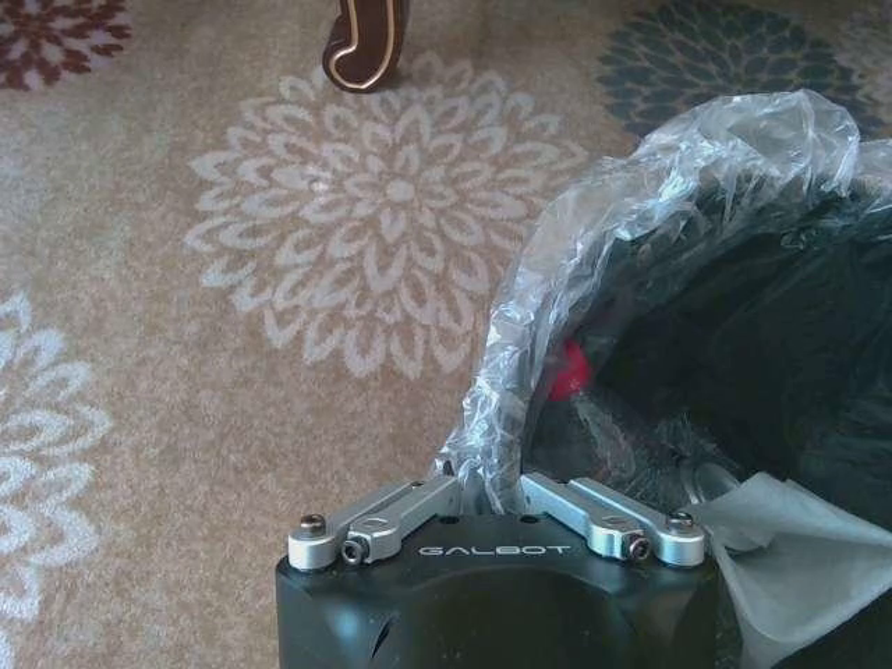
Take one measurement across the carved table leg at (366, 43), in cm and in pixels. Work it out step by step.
True size ≈ 8.7 cm
Edges: (329, 37), (400, 50)
Size in the image = √((400 − 329)² + (50 − 37)²) = 72 px
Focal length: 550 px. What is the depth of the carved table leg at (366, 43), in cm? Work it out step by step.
Distance from the camera = focal length × true size / size in the image = 550 × 8.7 / 72 = 66.5 cm
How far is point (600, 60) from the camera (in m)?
0.733
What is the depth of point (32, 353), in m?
0.512
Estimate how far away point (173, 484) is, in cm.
47.5
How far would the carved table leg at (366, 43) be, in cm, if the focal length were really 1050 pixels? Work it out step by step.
Distance from the camera = focal length × true size / size in the image = 1050 × 8.7 / 72 = 126.9 cm
